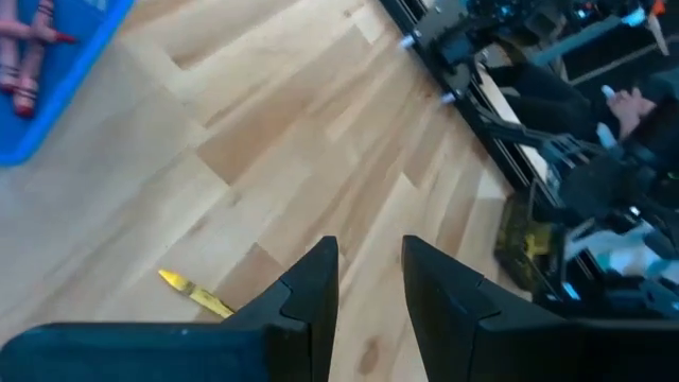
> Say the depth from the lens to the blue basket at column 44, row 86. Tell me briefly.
21.1 centimetres.
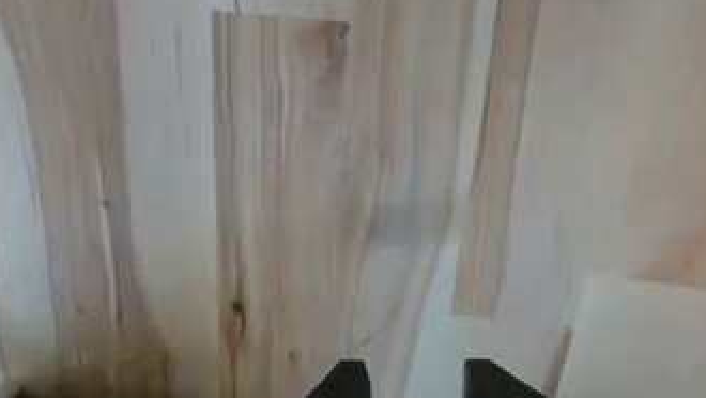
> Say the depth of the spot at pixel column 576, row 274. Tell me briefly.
23.7 centimetres.
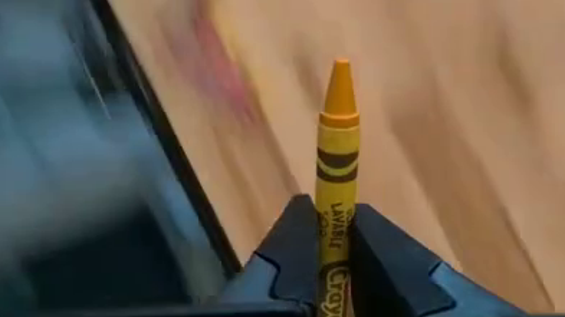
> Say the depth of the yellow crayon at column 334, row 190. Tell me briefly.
9.2 centimetres.
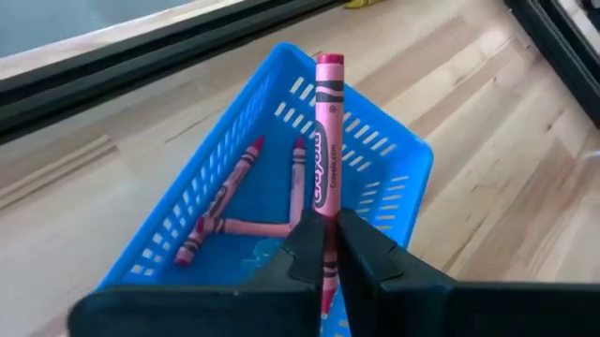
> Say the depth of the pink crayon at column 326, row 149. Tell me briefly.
9.1 centimetres.
